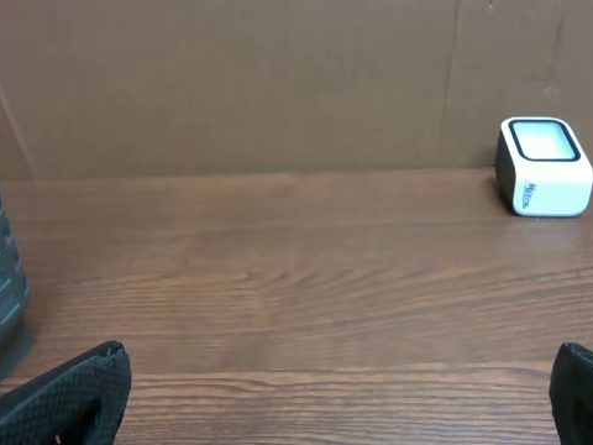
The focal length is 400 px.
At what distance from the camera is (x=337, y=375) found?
11.59 inches

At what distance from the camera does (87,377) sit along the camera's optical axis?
8.5cm

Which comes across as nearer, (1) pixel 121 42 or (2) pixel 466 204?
(2) pixel 466 204

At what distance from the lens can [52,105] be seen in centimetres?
63.8

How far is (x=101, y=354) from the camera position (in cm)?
9.1

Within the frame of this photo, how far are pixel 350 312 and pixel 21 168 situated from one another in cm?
62.6

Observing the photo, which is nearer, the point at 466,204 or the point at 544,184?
the point at 544,184

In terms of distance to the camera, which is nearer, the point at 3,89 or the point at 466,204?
the point at 466,204

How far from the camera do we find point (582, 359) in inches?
2.92

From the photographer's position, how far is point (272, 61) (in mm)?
570

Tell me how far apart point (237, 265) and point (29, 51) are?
462mm

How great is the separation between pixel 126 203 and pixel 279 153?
23.0 centimetres

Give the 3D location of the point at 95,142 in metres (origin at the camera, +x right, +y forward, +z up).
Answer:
(-0.313, 0.659, 0.125)

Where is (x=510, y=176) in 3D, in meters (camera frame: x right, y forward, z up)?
(0.262, 0.468, 0.057)

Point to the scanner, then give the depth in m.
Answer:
[545,166], 0.443 m

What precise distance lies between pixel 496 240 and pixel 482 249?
0.026m

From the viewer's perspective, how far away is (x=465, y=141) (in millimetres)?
593

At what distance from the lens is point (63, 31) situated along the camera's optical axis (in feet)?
1.917
